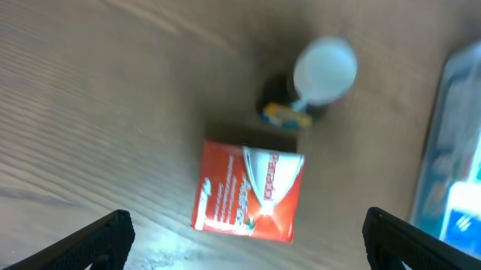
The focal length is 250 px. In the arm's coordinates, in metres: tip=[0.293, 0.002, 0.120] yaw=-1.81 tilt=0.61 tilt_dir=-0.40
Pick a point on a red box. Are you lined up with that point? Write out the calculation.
Red box: pixel (250, 190)
Going straight down, the gripper lands at: (226, 196)
Offset right in the image ~ 0.018 m
Offset up in the image ~ 0.005 m
Image right, in the arm's axes = (cos(yaw), sin(yaw)) = (cos(-1.81), sin(-1.81)) = (-0.237, -0.972)
Image up, in the arm's axes = (-sin(yaw), cos(yaw)) = (0.972, -0.237)
Move = offset right * image right + offset up * image up = 0.018 * (-0.237, -0.972) + 0.005 * (0.972, -0.237) = (0.001, -0.019) m
Target = tip + move = (0.293, 0.002) + (0.001, -0.019) = (0.294, -0.017) m
Distance to move = sqrt(0.001**2 + (-0.019)**2) = 0.019 m
Lined up (within 0.02 m)? 0.019 < 0.02, so yes
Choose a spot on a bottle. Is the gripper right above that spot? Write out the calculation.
Bottle: pixel (323, 71)
Going straight down, the gripper lands at: (226, 196)
Offset right in the image ~ 0.046 m
Offset up in the image ~ 0.073 m
Image right, in the arm's axes = (cos(yaw), sin(yaw)) = (cos(-1.81), sin(-1.81)) = (-0.237, -0.972)
Image up, in the arm's axes = (-sin(yaw), cos(yaw)) = (0.972, -0.237)
Move = offset right * image right + offset up * image up = 0.046 * (-0.237, -0.972) + 0.073 * (0.972, -0.237) = (0.060, -0.062) m
Target = tip + move = (0.293, 0.002) + (0.060, -0.062) = (0.353, -0.060) m
Distance to move = sqrt(0.060**2 + (-0.062)**2) = 0.086 m
Lined up (within 0.02 m)? 0.086 >= 0.02, so no
